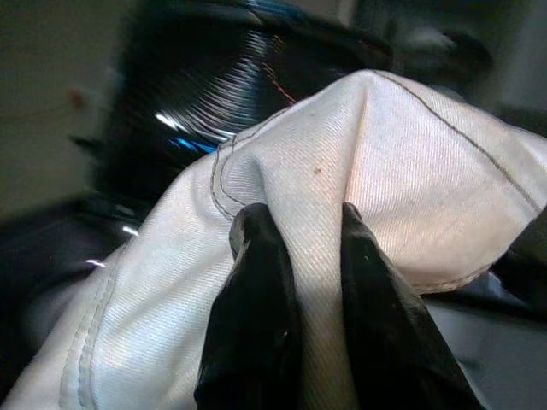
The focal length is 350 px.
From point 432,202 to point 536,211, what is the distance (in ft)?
0.104

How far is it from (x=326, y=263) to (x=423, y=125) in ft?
0.206

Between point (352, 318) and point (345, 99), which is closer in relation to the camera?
point (352, 318)

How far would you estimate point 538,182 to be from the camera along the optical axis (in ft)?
0.338

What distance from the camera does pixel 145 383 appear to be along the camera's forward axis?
0.315 ft

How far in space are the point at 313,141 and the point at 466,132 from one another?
0.051 meters

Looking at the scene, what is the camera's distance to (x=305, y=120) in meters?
0.096

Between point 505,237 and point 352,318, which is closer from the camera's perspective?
point 352,318

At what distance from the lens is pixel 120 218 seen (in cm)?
58.1

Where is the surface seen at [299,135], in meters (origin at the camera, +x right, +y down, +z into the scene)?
(0.007, -0.017, 0.091)

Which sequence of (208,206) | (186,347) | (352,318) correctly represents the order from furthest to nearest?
(208,206)
(186,347)
(352,318)

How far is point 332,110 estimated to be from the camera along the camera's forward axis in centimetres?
9.6

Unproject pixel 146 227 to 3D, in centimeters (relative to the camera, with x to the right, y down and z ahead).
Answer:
(-4.8, 1.1, 13.1)

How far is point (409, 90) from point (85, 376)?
131 mm

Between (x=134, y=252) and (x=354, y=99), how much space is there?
9.1 centimetres

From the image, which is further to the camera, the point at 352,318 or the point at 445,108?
the point at 445,108

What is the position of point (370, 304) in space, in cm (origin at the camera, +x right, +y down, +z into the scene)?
(1.7, 1.8, 6.0)

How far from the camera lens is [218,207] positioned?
0.118m

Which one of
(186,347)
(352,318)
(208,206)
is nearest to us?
(352,318)

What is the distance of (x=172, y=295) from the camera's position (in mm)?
105

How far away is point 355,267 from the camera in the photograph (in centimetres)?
6.6

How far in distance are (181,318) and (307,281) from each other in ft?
0.154

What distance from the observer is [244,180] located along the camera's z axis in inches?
4.11
